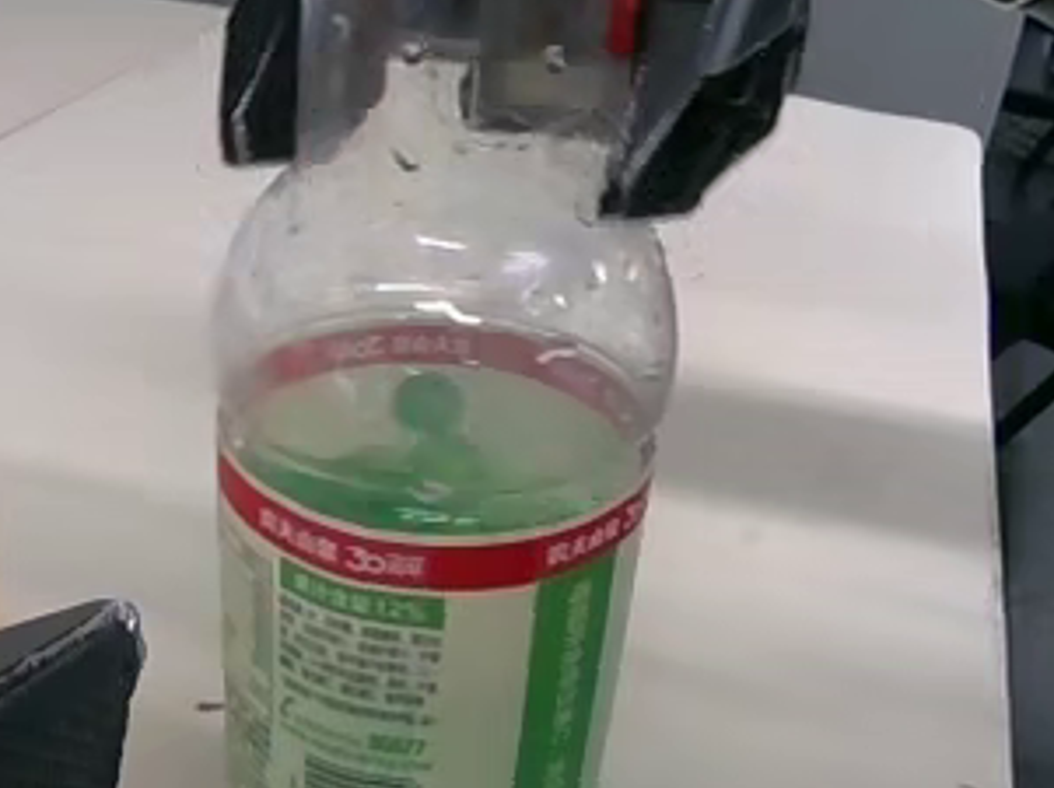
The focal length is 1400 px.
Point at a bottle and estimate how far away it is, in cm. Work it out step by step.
Position in the image: (446, 344)
Endpoints: (218, 357), (674, 357)
Size in the image = 674 - 218 = 456 px
True size: about 6.0 cm
Distance = focal length * true size / size in the image = 1400 * 6.0 / 456 = 18.4 cm
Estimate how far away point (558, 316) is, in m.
0.176
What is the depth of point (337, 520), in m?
0.182
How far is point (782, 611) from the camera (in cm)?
33.6
